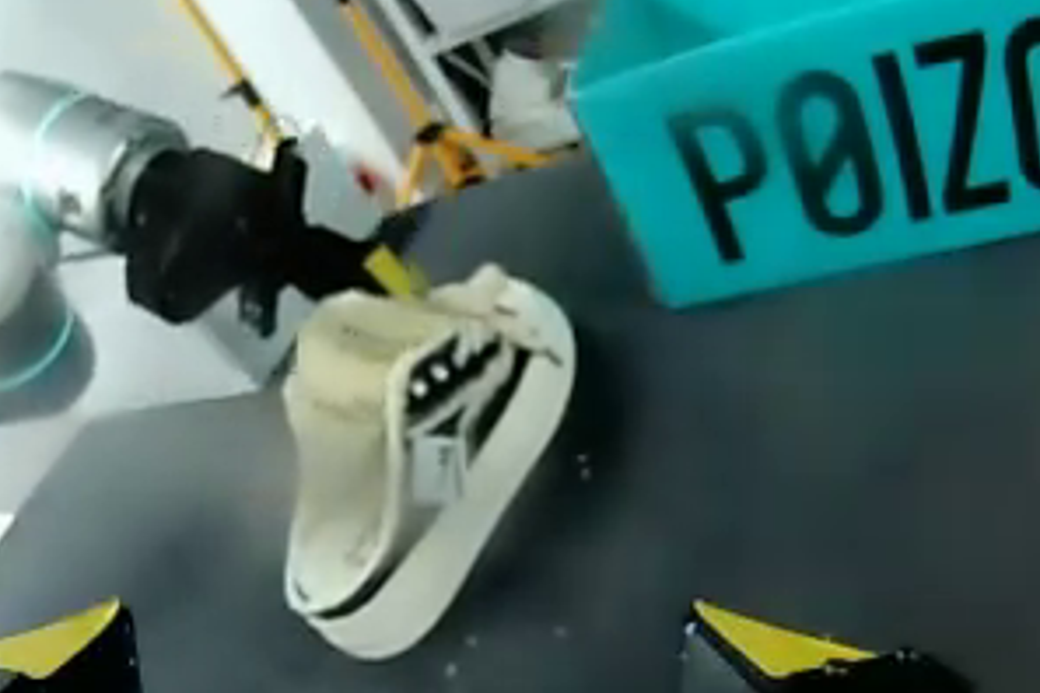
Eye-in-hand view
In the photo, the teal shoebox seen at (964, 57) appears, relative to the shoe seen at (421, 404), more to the right.
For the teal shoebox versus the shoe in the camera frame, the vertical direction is up.
